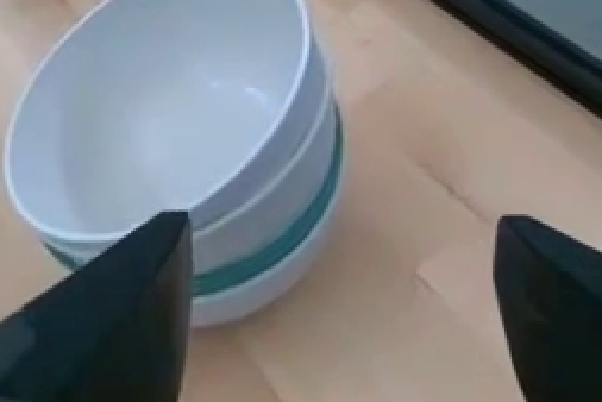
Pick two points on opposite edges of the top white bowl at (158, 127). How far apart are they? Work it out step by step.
Physical size ≈ 14.8 cm
Opposite edges: (11, 194), (308, 24)
Apparent size = √((308 − 11)² + (194 − 24)²) = 342 px
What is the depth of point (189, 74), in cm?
39.4
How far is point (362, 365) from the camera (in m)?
0.368
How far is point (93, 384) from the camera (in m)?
0.063
